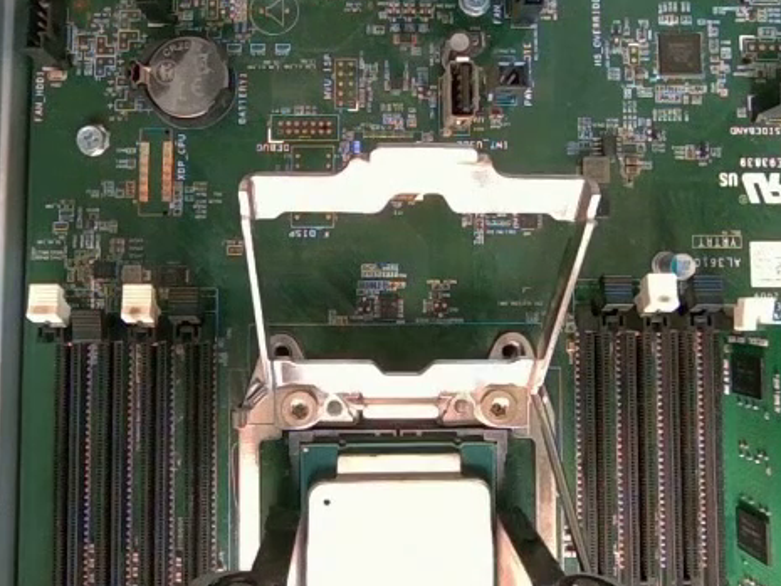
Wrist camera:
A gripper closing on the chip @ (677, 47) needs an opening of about 0.011 m.
